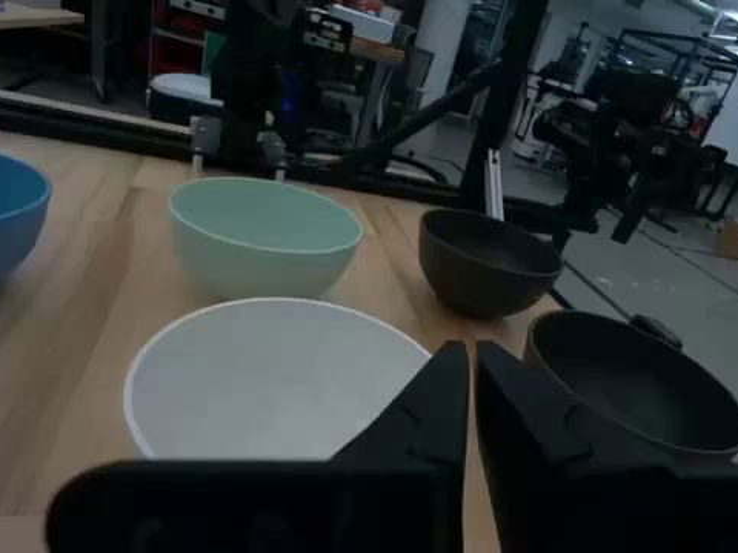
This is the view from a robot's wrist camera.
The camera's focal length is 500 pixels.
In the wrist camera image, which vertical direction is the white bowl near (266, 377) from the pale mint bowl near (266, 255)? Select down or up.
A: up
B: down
B
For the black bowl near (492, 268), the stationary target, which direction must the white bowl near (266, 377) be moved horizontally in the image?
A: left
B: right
B
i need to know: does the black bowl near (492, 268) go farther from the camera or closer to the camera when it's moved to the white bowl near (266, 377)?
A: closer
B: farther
A
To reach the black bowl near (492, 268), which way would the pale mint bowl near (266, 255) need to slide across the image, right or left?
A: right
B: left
A
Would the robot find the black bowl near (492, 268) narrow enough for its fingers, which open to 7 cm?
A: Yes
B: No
B
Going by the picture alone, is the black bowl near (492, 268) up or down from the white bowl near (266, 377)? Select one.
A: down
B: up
B
